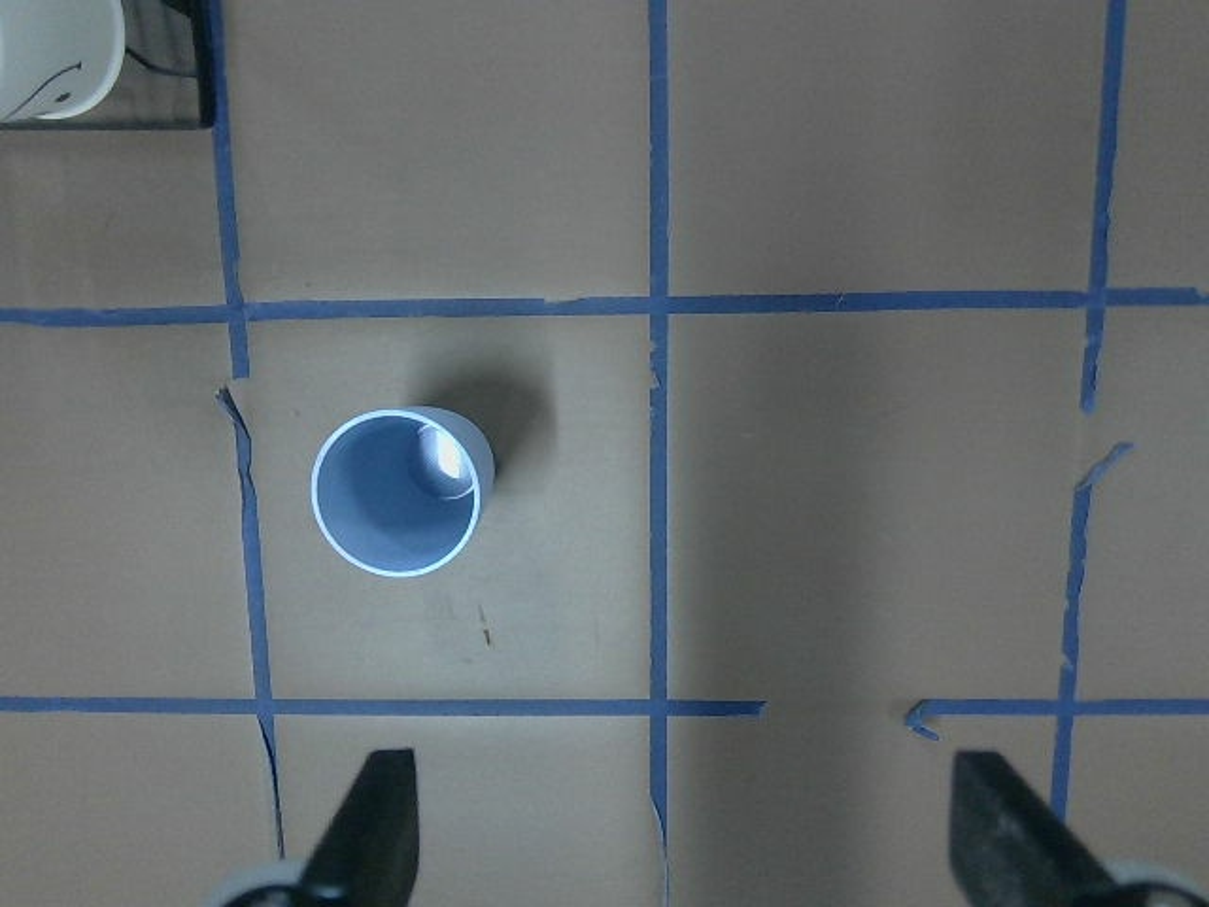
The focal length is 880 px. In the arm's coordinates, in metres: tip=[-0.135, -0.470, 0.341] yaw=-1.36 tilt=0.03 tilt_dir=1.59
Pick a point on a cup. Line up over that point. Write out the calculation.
Cup: pixel (401, 477)
Spot straight below the gripper: (653, 492)
Gap right in the picture ≈ -0.143 m
Gap up in the picture ≈ 0.012 m
Picture right, in the arm's axes = (cos(yaw), sin(yaw)) = (cos(-1.36), sin(-1.36)) = (0.209, -0.978)
Picture up, in the arm's axes = (-sin(yaw), cos(yaw)) = (0.978, 0.209)
Move = gap right · picture right + gap up · picture up = -0.143 · (0.209, -0.978) + 0.012 · (0.978, 0.209) = (-0.018, 0.142) m
New position = tip + move = (-0.135, -0.470) + (-0.018, 0.142) = (-0.153, -0.328) m
Length of the move = √((-0.018)² + 0.142²) = 0.143 m
Lined up already (within 0.02 m)? 0.143 ≥ 0.02, so no
